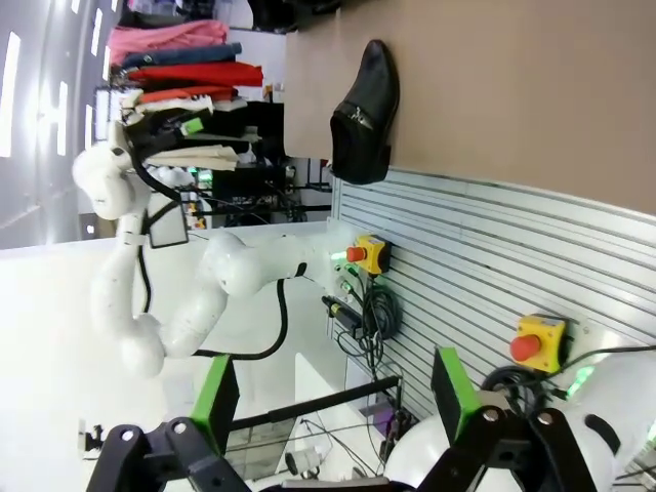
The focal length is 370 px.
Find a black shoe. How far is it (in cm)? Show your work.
Position in the image: (361, 122)
Edges: (337, 107), (393, 116)
Span in pixels = √((393 - 337)² + (116 - 107)²) = 57 px
Physical span ≈ 9.9 cm
Depth = focal length × physical span / span in pixels = 370 × 9.9 / 57 = 64.3 cm
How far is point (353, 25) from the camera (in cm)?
70.1
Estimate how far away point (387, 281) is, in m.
0.941
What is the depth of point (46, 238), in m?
3.272
